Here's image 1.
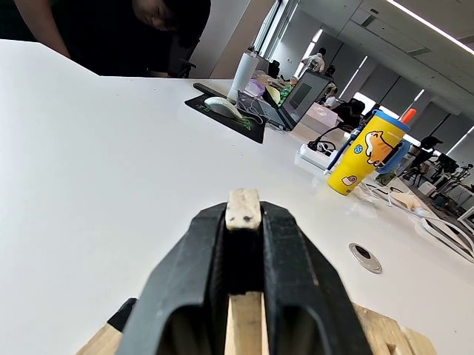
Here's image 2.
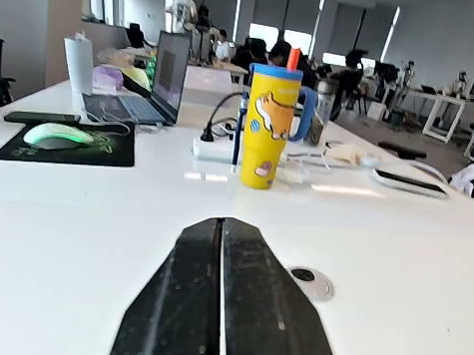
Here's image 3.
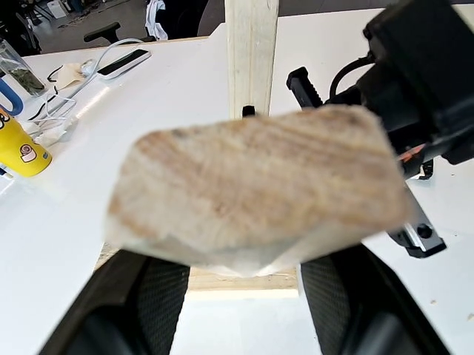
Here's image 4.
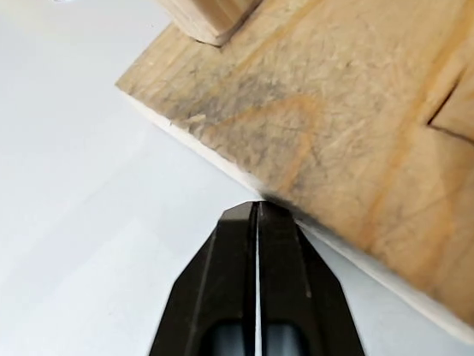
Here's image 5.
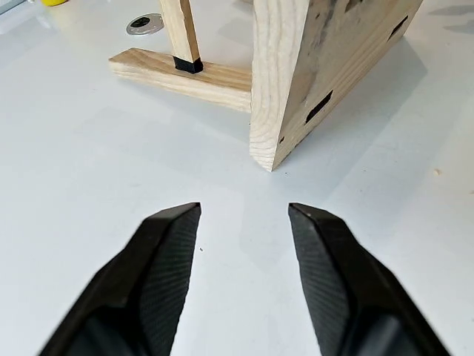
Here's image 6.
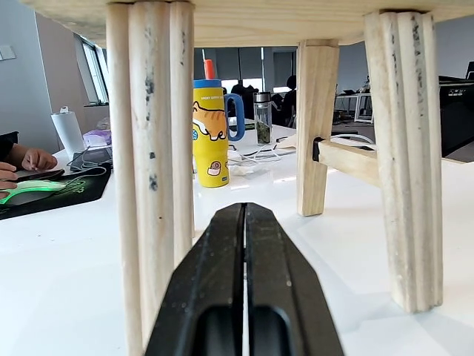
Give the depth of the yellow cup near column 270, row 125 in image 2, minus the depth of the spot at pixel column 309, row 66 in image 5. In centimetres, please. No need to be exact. 42
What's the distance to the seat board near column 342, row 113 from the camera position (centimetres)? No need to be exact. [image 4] 8
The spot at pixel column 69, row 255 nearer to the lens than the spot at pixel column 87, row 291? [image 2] Nope
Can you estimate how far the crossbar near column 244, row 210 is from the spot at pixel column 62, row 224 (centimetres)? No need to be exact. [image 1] 18
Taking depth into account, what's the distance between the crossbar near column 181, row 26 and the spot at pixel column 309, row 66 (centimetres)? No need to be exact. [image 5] 14
